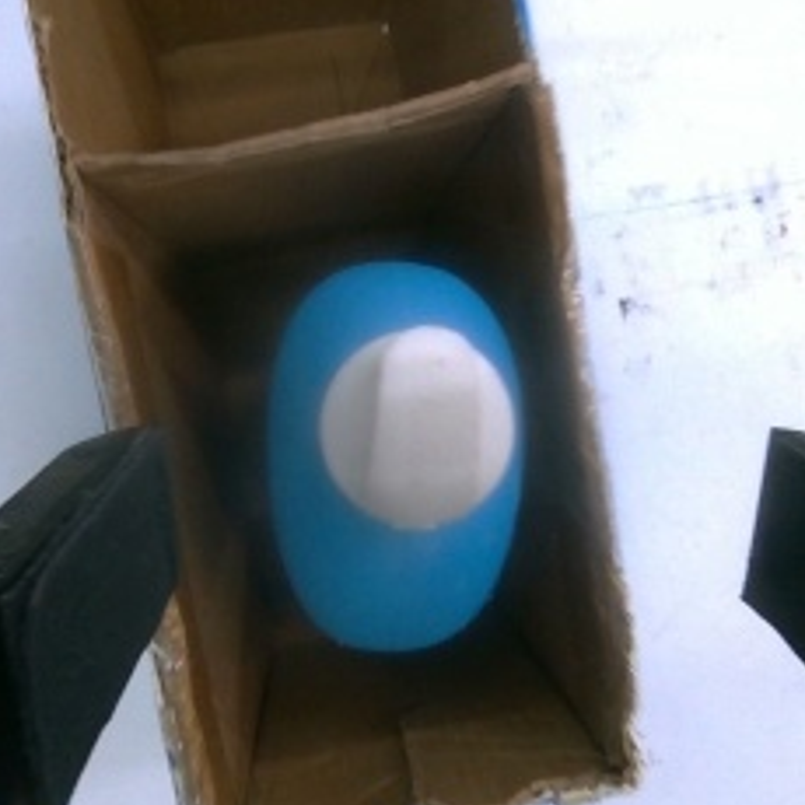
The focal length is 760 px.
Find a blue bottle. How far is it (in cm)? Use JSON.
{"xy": [397, 474], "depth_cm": 12.6}
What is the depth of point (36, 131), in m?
0.31
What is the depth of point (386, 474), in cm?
12.6
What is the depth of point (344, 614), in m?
0.15
